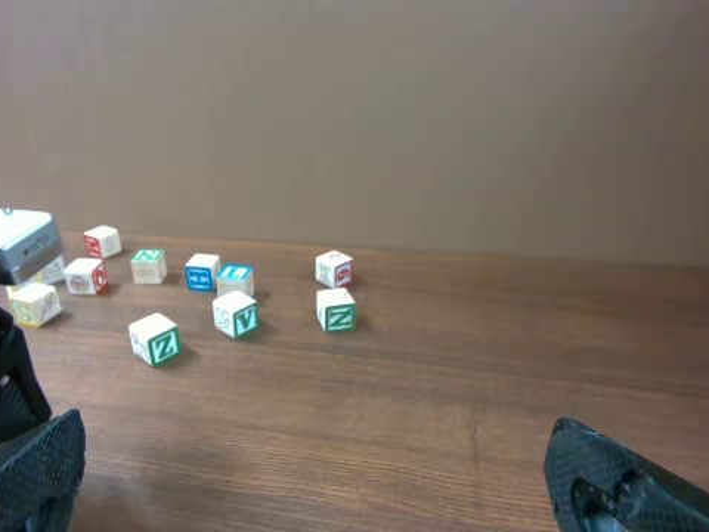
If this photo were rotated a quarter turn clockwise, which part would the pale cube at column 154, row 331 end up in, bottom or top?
top
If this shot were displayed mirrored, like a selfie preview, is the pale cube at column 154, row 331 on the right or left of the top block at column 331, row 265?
right
